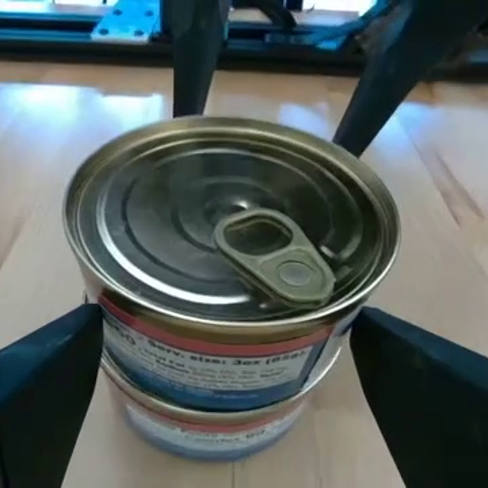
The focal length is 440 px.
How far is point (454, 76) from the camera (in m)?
0.38
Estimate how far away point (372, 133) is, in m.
0.14
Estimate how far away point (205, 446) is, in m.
0.13
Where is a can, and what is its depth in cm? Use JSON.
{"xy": [231, 218], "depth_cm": 10.8}
